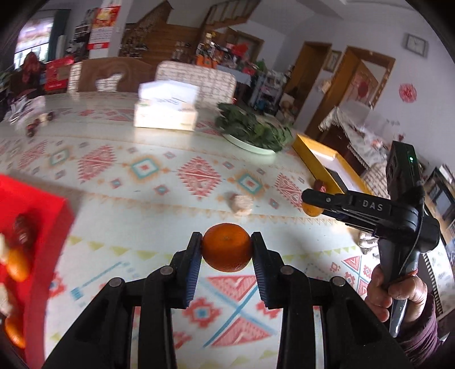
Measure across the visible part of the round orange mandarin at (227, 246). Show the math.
Actual span ≈ 3.4 cm
Endpoints: (227, 222), (227, 272)
Span in pixels = 272 - 222 = 50 px
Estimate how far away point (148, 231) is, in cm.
18.6
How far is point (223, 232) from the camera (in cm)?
11.4
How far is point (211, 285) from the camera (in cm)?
16.6
